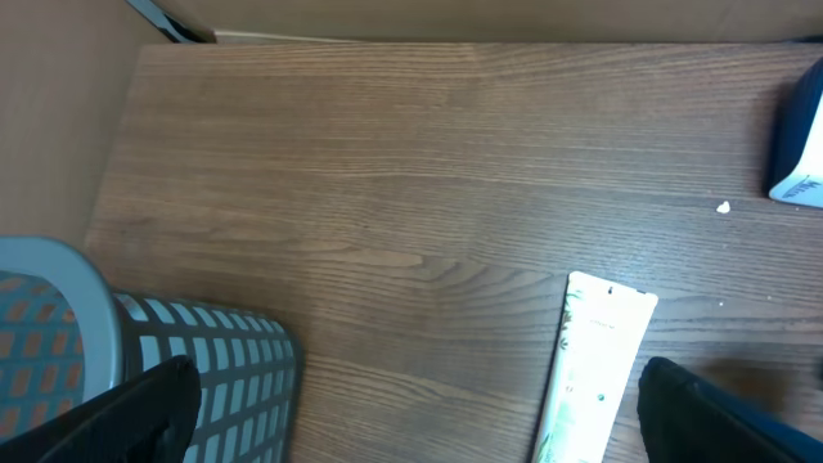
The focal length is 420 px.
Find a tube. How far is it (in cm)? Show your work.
Location: (592, 374)
Edge pixels: (549, 366), (627, 382)
Size in pixels = sqrt((627 - 549)**2 + (382 - 366)**2) = 80 px
Physical size ~ 6.9 cm
Depth = focal length * physical size / size in pixels = 420 * 6.9 / 80 = 36.2 cm
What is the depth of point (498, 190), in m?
0.443
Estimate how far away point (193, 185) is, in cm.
53.6
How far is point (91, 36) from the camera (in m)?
0.541
